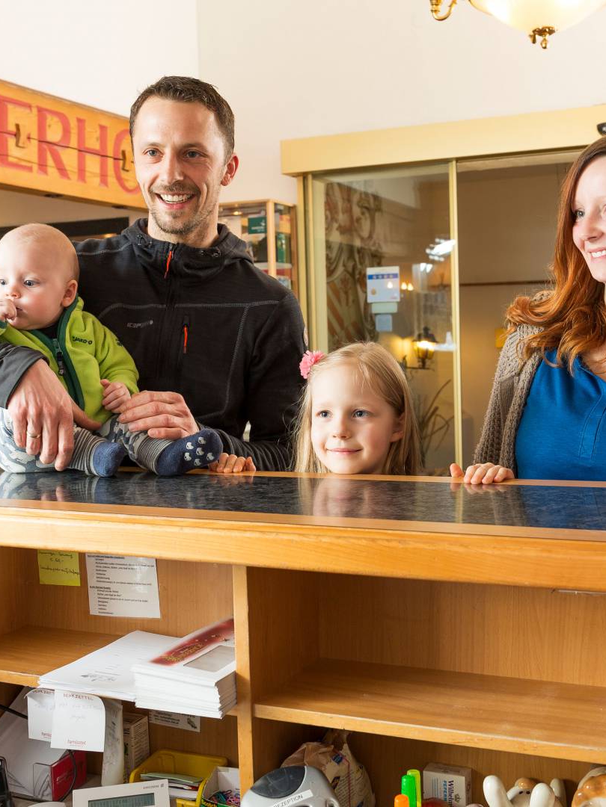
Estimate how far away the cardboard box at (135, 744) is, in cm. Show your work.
Endpoints: (126, 711), (129, 776)
Physical span ≈ 10.4 cm
Span in pixels = √((129 − 126)² + (776 − 711)²) = 65 px
Focal length ≈ 1000 px
Distance from the camera = focal length × physical span ÷ span in pixels = 1000 × 10.4 ÷ 65 = 160.0 cm
